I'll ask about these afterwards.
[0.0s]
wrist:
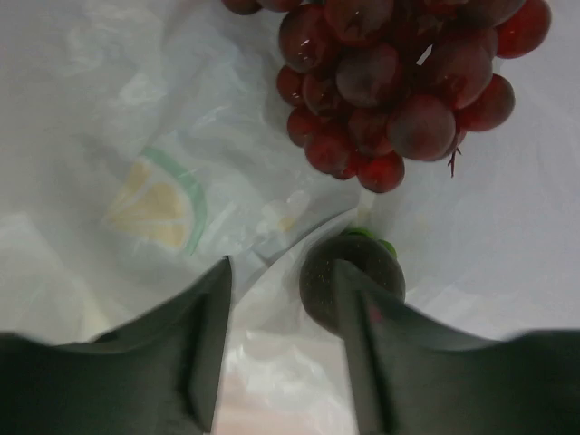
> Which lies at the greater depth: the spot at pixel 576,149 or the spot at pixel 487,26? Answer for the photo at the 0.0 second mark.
spot at pixel 576,149
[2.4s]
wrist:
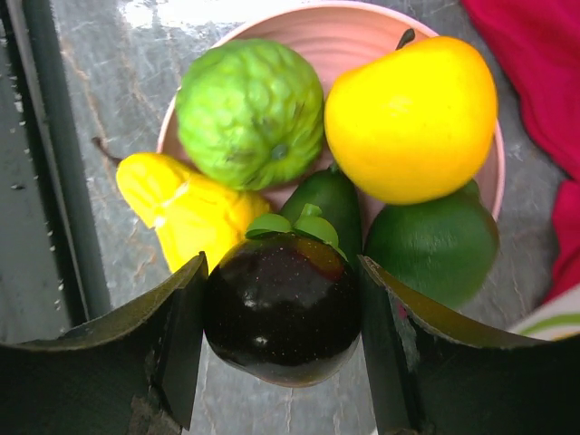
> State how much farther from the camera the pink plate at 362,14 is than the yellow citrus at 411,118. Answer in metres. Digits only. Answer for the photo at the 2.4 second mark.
0.032
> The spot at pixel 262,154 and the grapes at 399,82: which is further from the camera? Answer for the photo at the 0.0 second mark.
spot at pixel 262,154
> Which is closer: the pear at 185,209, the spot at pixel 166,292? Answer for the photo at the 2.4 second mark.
spot at pixel 166,292
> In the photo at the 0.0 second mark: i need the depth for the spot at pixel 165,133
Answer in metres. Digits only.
0.165
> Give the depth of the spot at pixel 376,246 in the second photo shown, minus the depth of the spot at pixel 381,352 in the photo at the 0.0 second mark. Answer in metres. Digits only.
0.115
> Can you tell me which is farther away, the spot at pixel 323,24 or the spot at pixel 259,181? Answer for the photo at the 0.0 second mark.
spot at pixel 259,181
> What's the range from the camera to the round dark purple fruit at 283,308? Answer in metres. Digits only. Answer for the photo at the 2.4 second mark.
0.120
